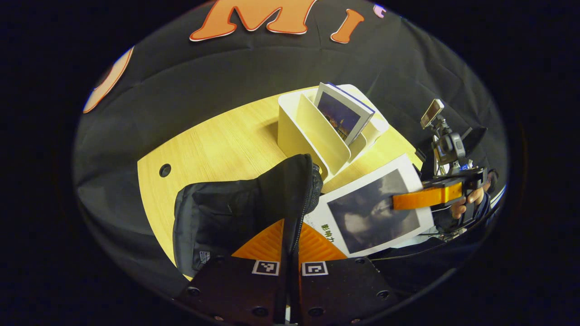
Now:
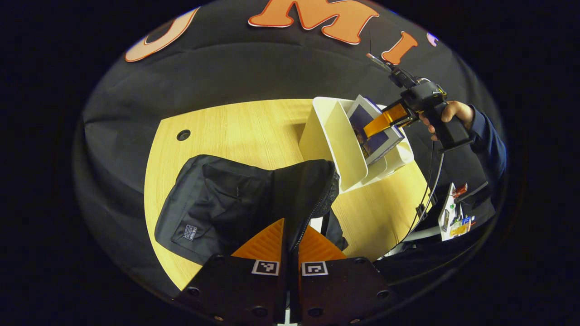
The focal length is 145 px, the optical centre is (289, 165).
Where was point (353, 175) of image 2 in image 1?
[338, 157]
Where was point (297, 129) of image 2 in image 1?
[271, 130]
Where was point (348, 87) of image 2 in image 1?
[307, 75]
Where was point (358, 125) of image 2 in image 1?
[328, 111]
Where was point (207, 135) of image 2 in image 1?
[188, 162]
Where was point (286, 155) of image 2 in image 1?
[269, 159]
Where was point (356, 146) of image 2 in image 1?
[332, 130]
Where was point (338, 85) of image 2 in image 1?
[294, 76]
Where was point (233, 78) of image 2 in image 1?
[191, 99]
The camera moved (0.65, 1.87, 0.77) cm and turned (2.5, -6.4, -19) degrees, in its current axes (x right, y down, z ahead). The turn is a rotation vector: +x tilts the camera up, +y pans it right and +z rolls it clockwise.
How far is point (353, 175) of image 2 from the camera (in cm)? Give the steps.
In image 1: (338, 157)
Lens distortion: small
Corrected for the turn = (338, 157) rotated by (-2.5, 6.4, 19) degrees = (355, 183)
Disparity in y = 183 − 175 = 8 px, too small to triangulate
Estimated depth ≈ 34.3 cm
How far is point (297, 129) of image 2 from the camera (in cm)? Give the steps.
In image 1: (271, 130)
Lens distortion: too large to triangulate
Estimated depth ≈ 49.6 cm
